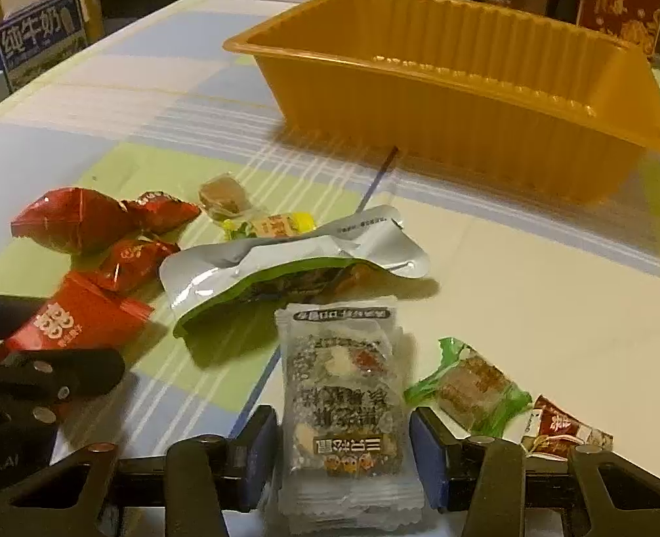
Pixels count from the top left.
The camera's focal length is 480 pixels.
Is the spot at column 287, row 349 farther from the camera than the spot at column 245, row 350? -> No
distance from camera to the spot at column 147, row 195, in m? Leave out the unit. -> 0.236
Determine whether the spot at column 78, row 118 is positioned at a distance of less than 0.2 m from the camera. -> No
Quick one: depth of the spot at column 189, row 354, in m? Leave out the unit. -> 0.193
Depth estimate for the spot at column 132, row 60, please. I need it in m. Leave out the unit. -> 0.433
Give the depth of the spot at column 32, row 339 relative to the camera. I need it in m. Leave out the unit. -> 0.159
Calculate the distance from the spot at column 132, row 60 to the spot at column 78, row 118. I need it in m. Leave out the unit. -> 0.124
